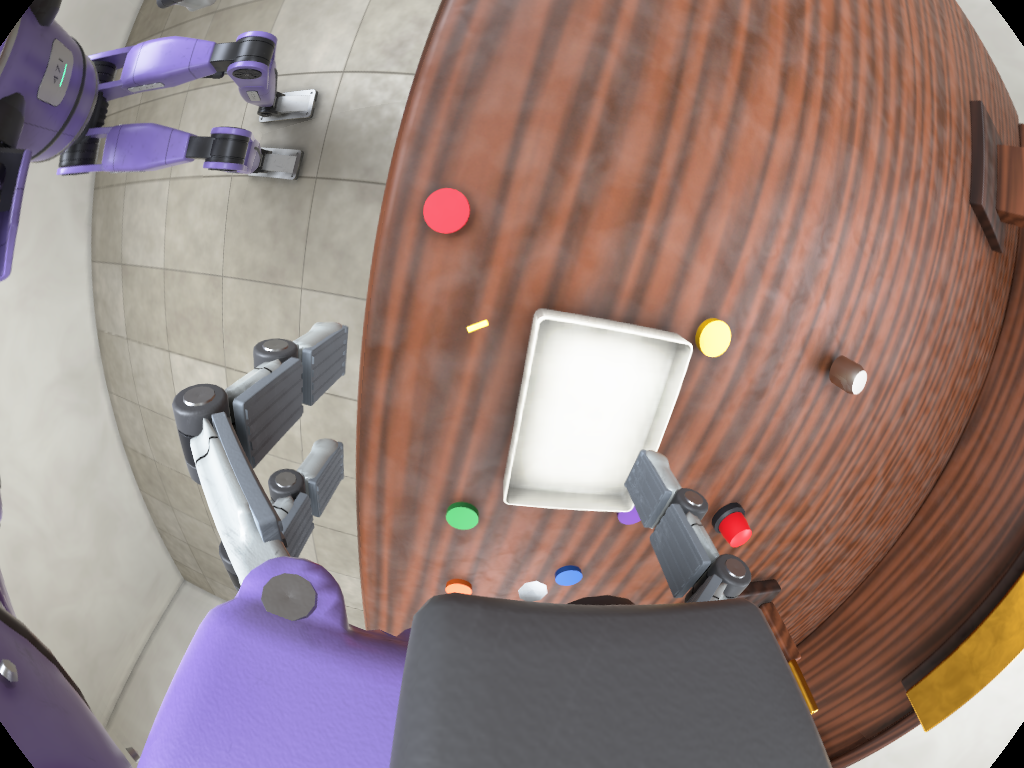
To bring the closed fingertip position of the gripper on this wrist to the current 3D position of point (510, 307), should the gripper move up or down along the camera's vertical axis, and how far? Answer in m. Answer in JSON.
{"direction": "up", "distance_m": 0.098}

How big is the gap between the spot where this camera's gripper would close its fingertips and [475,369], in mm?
230

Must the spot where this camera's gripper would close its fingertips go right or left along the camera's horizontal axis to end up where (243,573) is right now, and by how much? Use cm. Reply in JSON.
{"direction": "left", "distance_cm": 3.3}

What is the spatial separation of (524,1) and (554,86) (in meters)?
0.107

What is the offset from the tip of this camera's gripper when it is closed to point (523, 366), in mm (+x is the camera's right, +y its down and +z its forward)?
(20, -42, 224)

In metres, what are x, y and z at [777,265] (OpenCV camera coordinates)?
(0.303, -0.135, 0.331)

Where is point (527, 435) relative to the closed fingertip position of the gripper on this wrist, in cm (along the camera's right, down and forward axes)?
(2.5, 3.3, 25.5)

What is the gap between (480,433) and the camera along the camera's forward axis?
0.408m

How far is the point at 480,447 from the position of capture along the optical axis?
0.416 metres

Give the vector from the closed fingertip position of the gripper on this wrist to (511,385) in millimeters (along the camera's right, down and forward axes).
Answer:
(7, -22, 233)

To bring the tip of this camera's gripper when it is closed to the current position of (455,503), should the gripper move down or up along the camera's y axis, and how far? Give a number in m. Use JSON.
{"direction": "down", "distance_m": 0.128}

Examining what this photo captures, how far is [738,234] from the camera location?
31.9cm

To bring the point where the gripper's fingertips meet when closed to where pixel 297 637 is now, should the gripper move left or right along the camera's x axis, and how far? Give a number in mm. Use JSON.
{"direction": "left", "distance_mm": 17}

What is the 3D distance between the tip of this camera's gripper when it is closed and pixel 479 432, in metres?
0.259

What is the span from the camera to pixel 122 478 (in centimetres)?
128.4

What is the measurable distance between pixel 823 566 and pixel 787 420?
1.958ft

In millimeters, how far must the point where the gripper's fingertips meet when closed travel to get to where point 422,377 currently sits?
244

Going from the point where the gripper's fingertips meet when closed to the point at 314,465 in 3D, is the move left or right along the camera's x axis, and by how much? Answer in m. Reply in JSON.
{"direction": "left", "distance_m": 0.071}

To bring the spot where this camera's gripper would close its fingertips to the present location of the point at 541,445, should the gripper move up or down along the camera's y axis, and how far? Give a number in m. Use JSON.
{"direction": "down", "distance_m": 0.046}

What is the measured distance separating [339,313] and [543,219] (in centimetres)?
96.2
